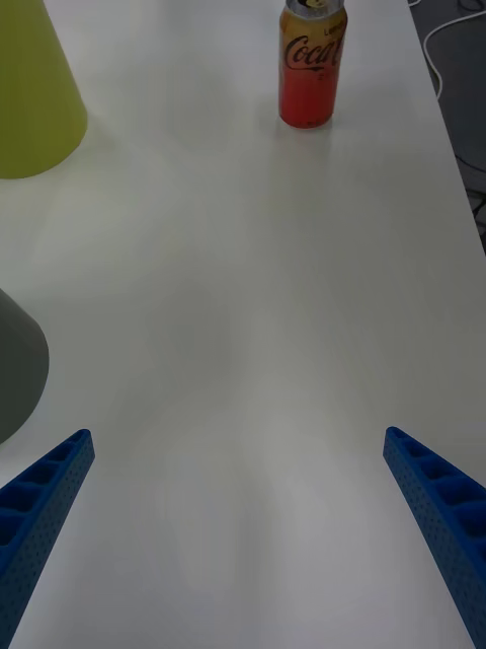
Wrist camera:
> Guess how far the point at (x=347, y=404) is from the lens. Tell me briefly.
Close to 34.1 cm.
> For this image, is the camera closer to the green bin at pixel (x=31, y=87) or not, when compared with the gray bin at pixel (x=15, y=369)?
nope
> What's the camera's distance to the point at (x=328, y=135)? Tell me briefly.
44.7 cm from the camera.
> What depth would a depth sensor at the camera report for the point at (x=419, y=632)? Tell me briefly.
Around 27.9 cm.
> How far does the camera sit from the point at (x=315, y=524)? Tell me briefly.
I'd say 30.9 cm.
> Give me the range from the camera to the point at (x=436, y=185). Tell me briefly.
About 41.1 cm from the camera.
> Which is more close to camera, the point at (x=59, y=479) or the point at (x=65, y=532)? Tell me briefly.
The point at (x=59, y=479) is in front.
